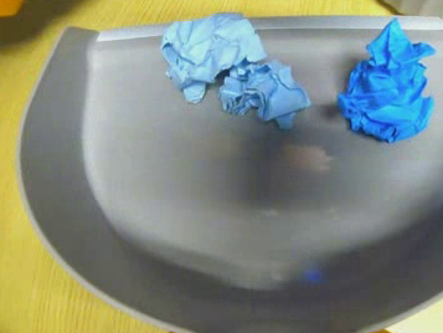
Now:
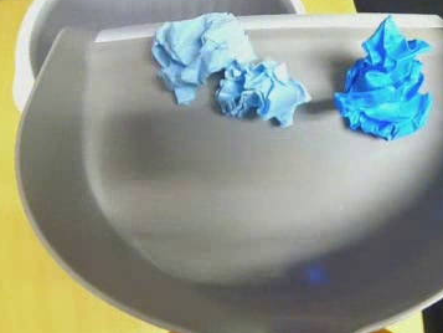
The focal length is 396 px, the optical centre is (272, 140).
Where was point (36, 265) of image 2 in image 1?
hidden
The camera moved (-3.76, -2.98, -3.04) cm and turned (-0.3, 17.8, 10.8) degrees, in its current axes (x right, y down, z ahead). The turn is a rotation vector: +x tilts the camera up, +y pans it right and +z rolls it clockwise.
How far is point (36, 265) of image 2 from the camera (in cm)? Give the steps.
Match in image 1: hidden, so can't triangulate
Depth by eye ≈ 30.7 cm
